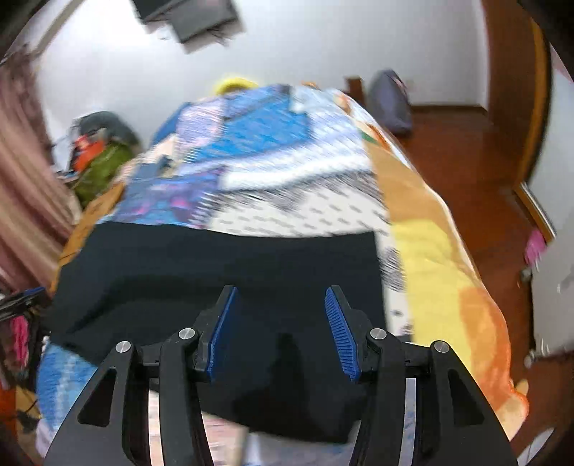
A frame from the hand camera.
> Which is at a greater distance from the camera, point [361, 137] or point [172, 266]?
point [361, 137]
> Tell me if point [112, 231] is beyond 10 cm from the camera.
yes
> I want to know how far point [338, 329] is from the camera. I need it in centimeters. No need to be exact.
9
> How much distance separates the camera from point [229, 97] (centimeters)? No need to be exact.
64
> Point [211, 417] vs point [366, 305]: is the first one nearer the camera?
yes
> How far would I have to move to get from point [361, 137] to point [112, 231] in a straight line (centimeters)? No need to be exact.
44
